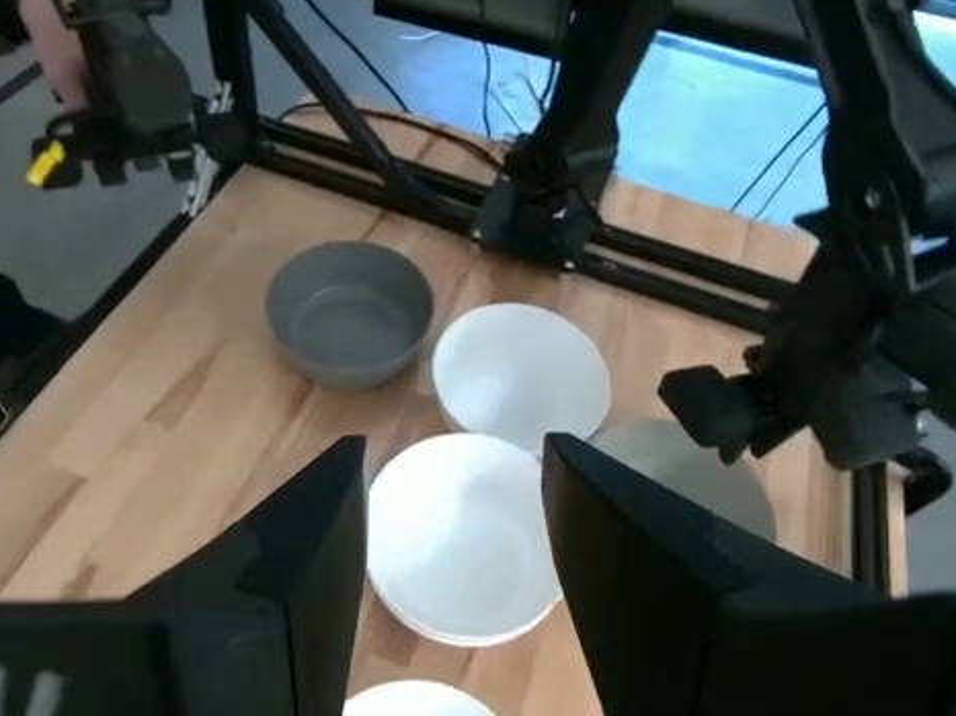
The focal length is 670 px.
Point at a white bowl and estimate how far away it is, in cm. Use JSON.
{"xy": [522, 378], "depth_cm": 64.0}
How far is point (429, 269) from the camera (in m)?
0.747
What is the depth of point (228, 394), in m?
0.632
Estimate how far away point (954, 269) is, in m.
0.358
